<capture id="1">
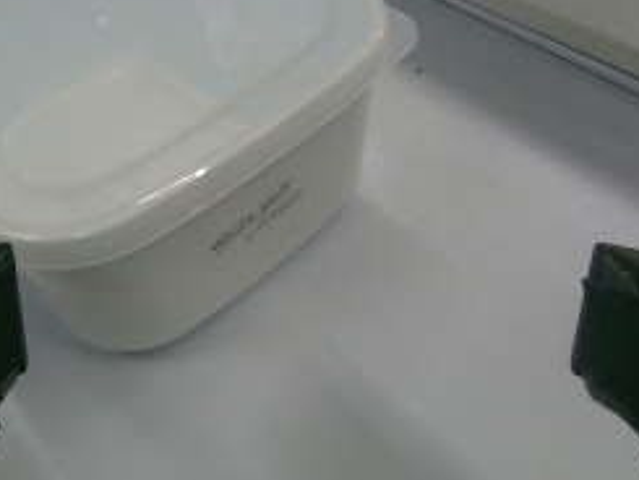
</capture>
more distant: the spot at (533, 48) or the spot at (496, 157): The spot at (533, 48)
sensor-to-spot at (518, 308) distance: 17 cm
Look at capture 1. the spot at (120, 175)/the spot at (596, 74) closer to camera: The spot at (120, 175)
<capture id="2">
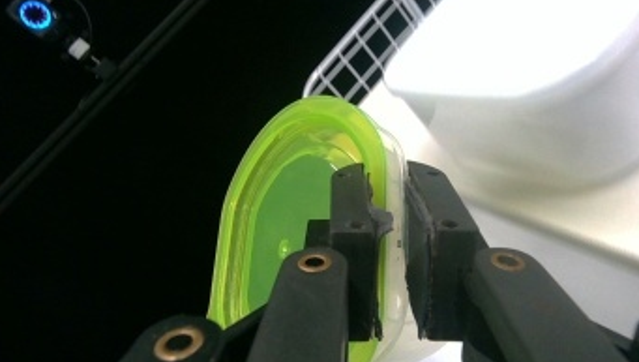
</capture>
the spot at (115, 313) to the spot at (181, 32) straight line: 79 cm
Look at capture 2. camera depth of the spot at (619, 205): 15 cm
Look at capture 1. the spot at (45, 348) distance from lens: 16 cm
